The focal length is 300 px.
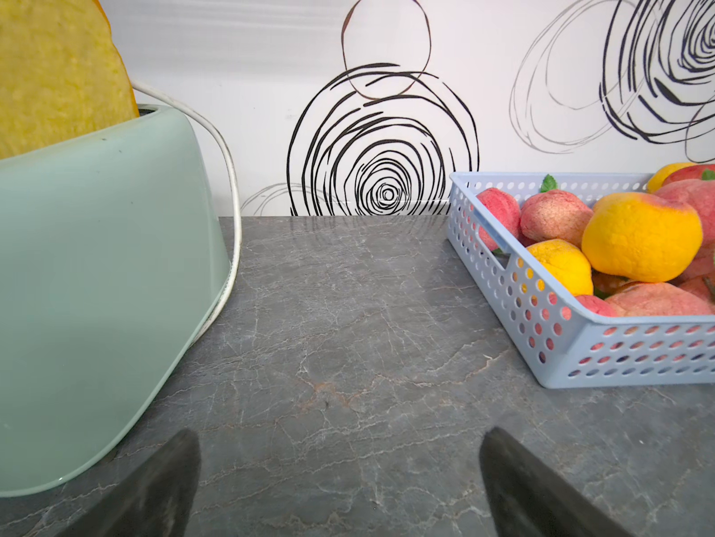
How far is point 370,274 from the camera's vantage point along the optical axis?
359mm

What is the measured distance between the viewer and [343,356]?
26.4 centimetres

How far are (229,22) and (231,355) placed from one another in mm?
383

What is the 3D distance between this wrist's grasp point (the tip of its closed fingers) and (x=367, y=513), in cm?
12.0

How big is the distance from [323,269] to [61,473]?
0.856 feet

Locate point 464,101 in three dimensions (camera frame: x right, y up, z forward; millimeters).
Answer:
(158, 233, 462)

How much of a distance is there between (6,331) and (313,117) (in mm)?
403

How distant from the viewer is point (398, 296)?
0.332 m

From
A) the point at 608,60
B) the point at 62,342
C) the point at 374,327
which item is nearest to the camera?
the point at 62,342

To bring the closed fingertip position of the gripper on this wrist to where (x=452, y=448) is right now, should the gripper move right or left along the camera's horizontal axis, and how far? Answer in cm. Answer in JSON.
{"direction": "right", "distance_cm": 7.2}

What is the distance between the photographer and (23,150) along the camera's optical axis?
0.451 feet

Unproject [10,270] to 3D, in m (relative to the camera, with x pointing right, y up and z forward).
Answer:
(-0.155, -0.001, 0.124)

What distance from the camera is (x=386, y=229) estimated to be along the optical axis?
0.446 metres

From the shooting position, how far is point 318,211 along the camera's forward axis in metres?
0.509

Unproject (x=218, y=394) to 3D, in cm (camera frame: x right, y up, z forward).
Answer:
(-10.9, -9.2, 22.7)

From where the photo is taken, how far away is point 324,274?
13.93 inches

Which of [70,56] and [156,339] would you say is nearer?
[70,56]

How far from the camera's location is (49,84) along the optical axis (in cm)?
14.7

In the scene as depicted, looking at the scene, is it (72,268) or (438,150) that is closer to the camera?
(72,268)

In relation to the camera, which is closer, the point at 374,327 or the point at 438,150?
the point at 374,327

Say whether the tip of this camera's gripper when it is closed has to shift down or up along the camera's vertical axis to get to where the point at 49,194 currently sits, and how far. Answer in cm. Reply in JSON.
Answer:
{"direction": "up", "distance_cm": 8.4}

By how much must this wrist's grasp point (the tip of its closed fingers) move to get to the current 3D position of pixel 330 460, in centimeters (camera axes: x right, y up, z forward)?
(-1.3, -6.9, 10.4)

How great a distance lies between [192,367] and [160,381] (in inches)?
1.37

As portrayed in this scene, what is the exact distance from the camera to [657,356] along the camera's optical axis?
0.232 m

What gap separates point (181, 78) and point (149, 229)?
309 mm

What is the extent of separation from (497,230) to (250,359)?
24.5cm

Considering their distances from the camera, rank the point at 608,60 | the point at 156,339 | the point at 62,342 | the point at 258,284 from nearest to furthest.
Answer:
the point at 62,342, the point at 156,339, the point at 258,284, the point at 608,60
